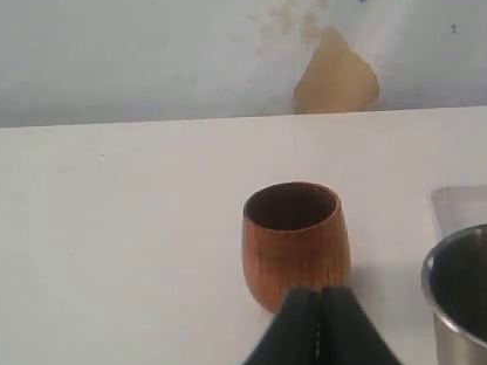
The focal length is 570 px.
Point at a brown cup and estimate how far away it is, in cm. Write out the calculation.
Location: (295, 243)
Edge pixels: (243, 254), (346, 234)
Apparent size = √((346 − 243)² + (254 − 234)²) = 105 px
Real size ≈ 6.9 cm
Depth = focal length × real size / apparent size = 570 × 6.9 / 105 = 37.5 cm
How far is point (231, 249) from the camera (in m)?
0.479
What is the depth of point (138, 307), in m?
0.425
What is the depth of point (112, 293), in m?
0.439
